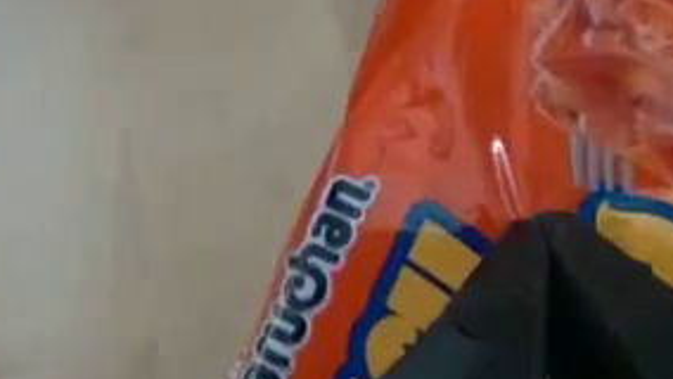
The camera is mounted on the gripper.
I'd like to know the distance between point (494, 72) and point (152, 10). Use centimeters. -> Straight line: 7.9 centimeters.
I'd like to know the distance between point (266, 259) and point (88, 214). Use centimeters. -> Straight line: 3.6 centimeters.
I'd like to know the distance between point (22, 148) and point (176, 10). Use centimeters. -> Straight line: 4.0 centimeters.
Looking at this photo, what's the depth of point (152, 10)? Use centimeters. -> 16.3 centimeters from the camera.
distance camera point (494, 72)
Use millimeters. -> Roughly 114 millimeters.
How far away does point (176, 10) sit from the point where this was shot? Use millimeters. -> 162 millimeters from the camera.
